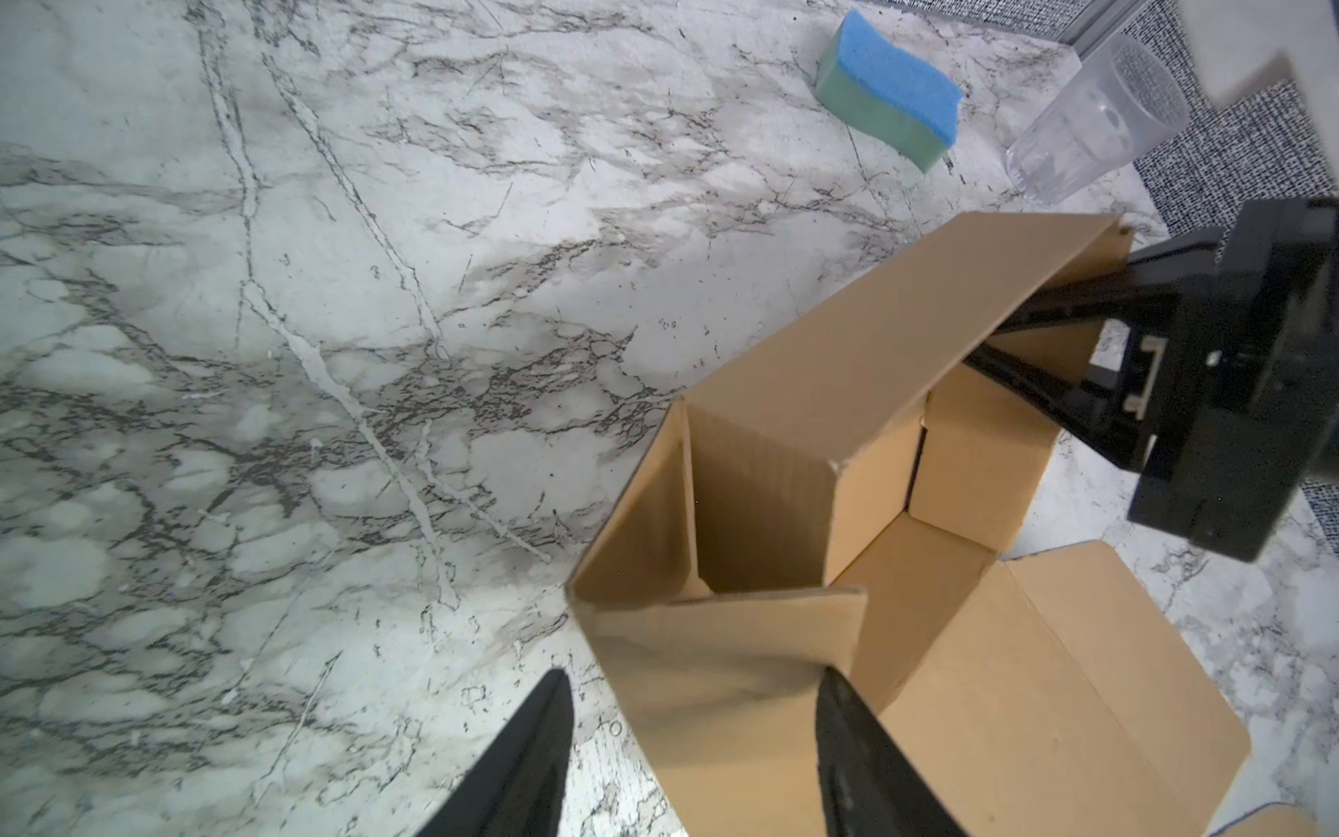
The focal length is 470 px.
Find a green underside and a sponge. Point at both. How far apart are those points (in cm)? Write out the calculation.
Green underside: pixel (839, 91), depth ≈ 34.5 cm
Sponge: pixel (881, 88), depth ≈ 33.8 cm
Difference in the image plane ≈ 2.8 cm
Depth difference = 34.5 - 33.8 = 0.7 cm
Total distance = sqrt(difference in the image plane^2 + depth difference^2) = sqrt(2.8^2 + 0.7^2) = 2.9 cm
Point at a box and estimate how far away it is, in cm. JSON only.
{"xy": [778, 448], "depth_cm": 9.6}
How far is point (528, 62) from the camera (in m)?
0.280
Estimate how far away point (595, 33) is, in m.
0.303
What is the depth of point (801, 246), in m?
0.311
